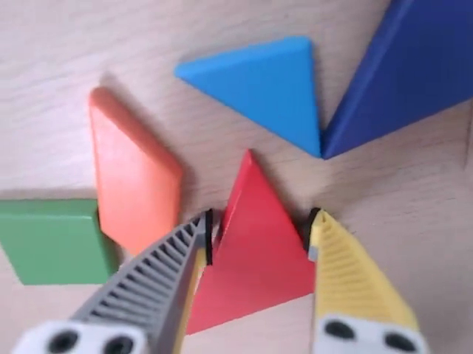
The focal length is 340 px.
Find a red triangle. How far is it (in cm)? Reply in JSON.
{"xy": [255, 266], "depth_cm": 12.5}
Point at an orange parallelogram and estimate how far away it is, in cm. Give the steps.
Position in the image: (134, 178)
Opposite edges: (94, 173), (181, 165)
Span in the image = √((181 − 94)² + (173 − 165)²) = 87 px
Actual span ≈ 2.5 cm
Depth = focal length × actual span ÷ span in the image = 340 × 2.5 ÷ 87 = 9.8 cm
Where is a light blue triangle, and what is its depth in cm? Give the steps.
Position in the image: (262, 84)
Opposite edges: (245, 116), (290, 37)
Span in the image = √((290 − 245)² + (116 − 37)²) = 91 px
Actual span ≈ 2.2 cm
Depth = focal length × actual span ÷ span in the image = 340 × 2.2 ÷ 91 = 8.2 cm
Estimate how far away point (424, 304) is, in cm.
15.8
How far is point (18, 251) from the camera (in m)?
0.11
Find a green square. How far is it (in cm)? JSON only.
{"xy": [48, 239], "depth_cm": 11.1}
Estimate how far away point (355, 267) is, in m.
0.09
